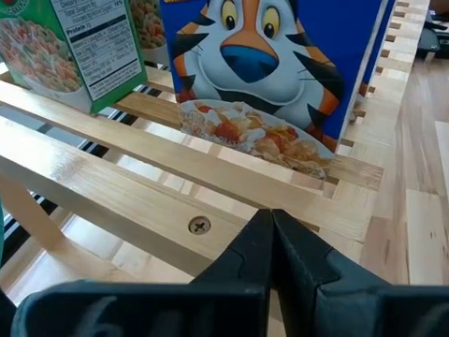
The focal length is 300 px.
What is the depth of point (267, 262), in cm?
6.7
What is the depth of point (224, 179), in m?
0.130
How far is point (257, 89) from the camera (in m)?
0.110
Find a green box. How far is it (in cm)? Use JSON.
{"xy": [66, 41], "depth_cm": 13.2}
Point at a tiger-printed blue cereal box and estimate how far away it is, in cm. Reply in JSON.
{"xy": [269, 55], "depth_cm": 10.0}
